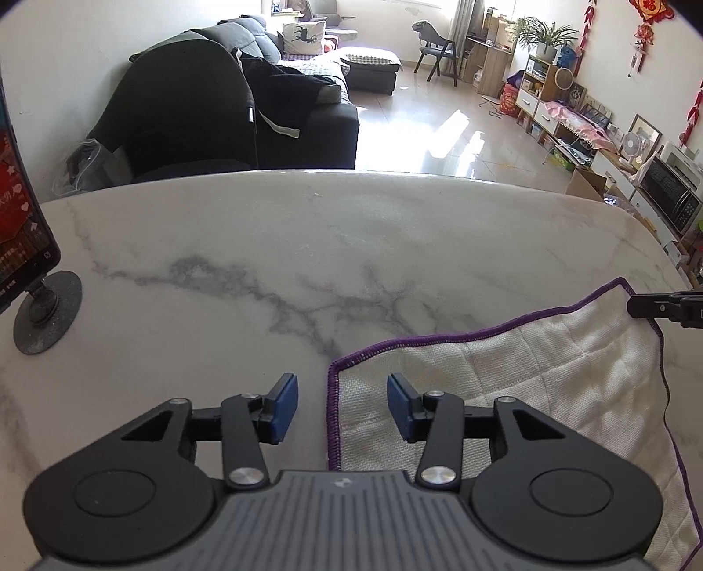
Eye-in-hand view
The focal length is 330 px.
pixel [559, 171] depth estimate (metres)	2.07
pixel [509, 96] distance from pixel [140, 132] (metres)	3.52
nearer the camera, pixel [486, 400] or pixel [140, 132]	pixel [486, 400]
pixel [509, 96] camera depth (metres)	2.65
